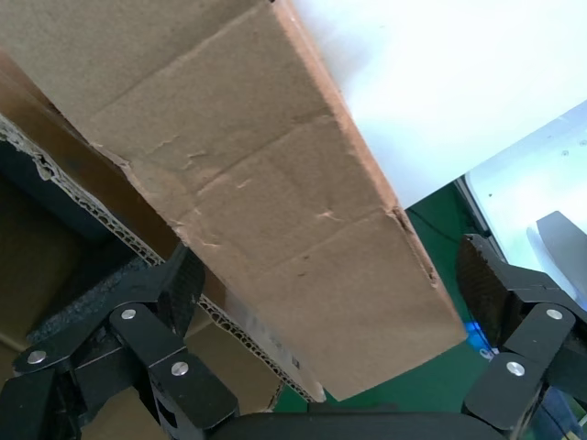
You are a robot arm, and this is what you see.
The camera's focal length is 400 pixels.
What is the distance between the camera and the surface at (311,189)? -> 4.0 inches
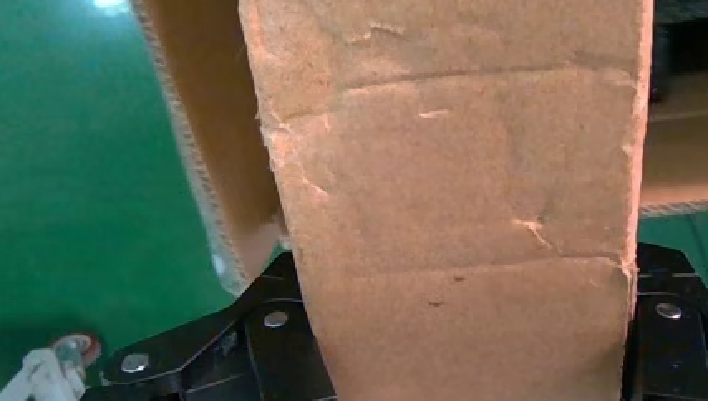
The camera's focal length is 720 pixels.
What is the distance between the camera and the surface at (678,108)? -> 15.4 inches
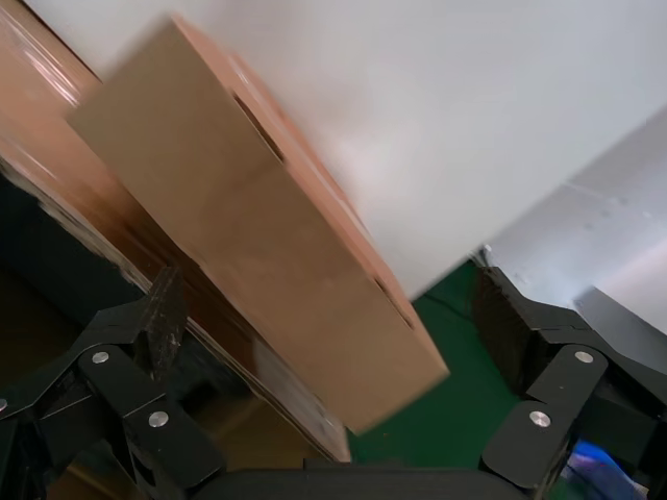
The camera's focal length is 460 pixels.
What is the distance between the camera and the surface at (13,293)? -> 18.2 inches
